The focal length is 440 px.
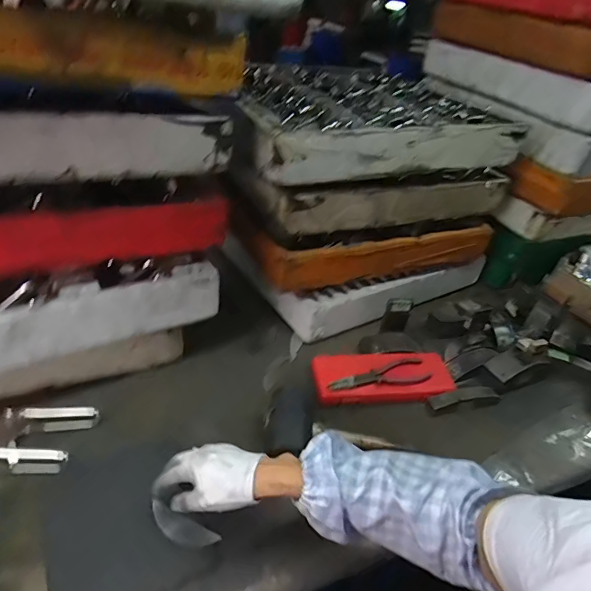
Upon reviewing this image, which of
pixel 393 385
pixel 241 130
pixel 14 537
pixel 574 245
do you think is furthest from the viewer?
pixel 574 245

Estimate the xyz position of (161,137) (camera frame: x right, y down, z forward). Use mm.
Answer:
(-181, -213, 591)

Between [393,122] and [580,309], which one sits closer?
[393,122]

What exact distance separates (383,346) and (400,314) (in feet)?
0.238

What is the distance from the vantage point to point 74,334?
0.627 metres

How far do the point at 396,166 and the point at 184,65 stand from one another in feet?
1.335

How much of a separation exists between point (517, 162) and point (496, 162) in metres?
0.083

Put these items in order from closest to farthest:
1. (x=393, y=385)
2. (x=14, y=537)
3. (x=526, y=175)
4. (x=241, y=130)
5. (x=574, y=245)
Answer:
(x=14, y=537) → (x=241, y=130) → (x=393, y=385) → (x=526, y=175) → (x=574, y=245)

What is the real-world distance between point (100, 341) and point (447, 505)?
508 mm

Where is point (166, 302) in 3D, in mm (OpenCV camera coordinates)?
(-199, 11, 676)

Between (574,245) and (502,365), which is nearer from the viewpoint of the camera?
(502,365)

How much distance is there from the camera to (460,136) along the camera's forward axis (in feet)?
2.763

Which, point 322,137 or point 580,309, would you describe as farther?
point 580,309

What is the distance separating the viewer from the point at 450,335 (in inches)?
36.51

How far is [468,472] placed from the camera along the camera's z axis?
450mm

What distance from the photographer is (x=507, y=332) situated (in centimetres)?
97.7

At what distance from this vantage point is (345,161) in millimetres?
721

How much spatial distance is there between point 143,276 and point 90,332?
0.366ft

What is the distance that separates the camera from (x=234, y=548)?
55.2 centimetres

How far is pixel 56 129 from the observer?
20.95 inches

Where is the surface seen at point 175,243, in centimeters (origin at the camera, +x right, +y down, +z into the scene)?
(-18.5, -8.0, 67.3)

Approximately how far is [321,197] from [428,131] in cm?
23.1

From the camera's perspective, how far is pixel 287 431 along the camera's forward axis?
0.657 metres
